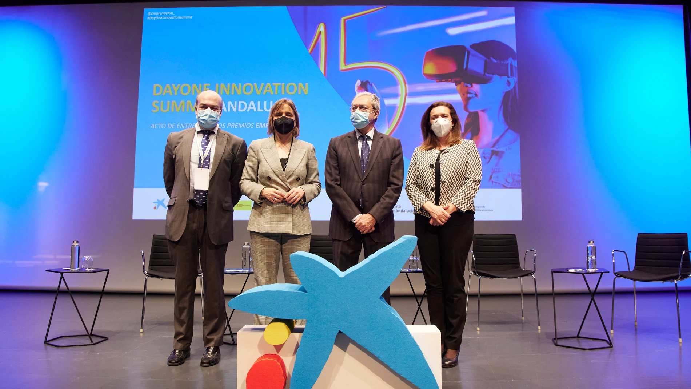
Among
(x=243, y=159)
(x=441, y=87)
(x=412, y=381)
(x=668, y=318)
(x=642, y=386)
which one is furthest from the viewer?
(x=441, y=87)

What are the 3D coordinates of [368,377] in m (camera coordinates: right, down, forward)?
(0.09, 0.75, 1.72)

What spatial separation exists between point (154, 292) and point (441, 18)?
4838mm

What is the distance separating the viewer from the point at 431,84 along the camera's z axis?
16.5 ft

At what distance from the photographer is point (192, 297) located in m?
2.61

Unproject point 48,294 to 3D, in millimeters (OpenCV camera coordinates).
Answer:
(-3639, 1226, 5176)

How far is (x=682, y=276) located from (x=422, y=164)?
7.59 ft

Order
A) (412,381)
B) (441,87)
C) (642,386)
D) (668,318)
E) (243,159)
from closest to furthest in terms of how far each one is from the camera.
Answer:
1. (412,381)
2. (642,386)
3. (243,159)
4. (668,318)
5. (441,87)

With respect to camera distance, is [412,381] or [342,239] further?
[342,239]

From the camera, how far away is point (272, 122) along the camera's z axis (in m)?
2.65

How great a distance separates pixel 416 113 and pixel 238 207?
2.39 metres

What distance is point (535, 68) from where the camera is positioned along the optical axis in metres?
5.18

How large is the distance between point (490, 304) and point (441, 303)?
2.36 metres

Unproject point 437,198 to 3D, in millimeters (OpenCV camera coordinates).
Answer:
(564, 22, 2592)

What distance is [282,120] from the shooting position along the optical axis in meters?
2.61

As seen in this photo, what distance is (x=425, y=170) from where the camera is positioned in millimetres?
2631

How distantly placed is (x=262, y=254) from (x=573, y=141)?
14.2 feet

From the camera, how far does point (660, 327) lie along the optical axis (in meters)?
3.48

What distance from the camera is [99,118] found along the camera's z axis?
5.26 m

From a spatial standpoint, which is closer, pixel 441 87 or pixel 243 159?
pixel 243 159

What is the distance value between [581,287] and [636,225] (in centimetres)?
103

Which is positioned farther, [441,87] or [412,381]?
[441,87]

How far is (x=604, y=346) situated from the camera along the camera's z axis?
292cm
